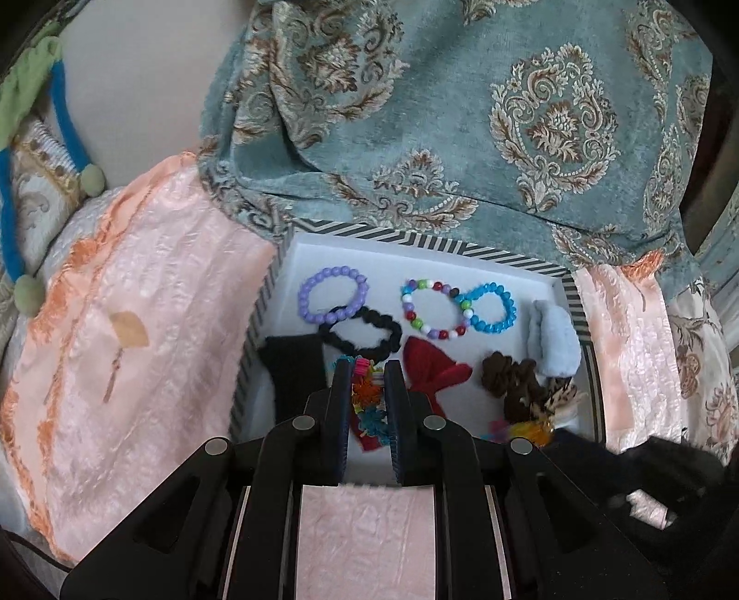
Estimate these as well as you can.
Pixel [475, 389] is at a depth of 0.234 meters.
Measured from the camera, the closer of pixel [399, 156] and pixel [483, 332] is pixel [483, 332].
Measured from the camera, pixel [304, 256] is 0.288 meters away.
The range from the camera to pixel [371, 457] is 0.197 meters.
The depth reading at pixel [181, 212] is 0.307 meters.
